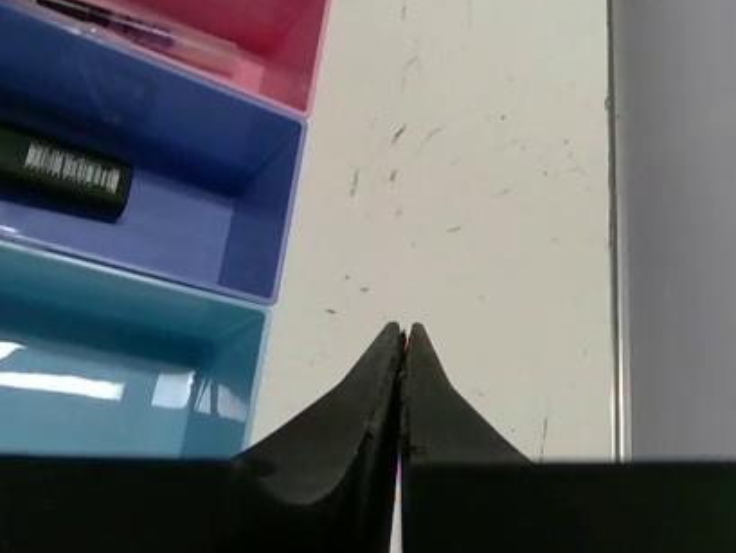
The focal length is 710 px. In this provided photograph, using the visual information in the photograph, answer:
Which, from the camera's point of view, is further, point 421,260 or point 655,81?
point 655,81

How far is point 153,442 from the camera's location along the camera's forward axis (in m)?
0.280

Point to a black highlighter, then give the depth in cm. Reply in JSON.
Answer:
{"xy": [8, 154], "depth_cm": 26.6}

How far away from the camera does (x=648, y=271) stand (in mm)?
488

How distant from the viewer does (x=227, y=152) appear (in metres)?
0.291

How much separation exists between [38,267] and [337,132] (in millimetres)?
178

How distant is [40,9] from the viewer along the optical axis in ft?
0.749

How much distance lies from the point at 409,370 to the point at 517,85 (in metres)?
0.362

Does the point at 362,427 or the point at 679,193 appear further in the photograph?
the point at 679,193

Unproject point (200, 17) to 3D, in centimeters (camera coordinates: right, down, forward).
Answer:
(-7.6, -11.8, 32.5)

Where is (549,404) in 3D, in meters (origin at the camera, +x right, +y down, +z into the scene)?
(0.102, 0.072, 0.390)

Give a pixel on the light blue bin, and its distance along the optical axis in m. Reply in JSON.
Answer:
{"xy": [36, 362], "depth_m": 0.267}

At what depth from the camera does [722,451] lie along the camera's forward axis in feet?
1.336

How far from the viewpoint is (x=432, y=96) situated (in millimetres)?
401

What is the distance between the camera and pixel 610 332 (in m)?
0.430

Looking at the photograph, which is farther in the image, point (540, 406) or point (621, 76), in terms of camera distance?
point (621, 76)

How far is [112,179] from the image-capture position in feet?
0.931

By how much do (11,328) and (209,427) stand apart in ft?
0.260

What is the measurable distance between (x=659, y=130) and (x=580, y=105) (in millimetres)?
87
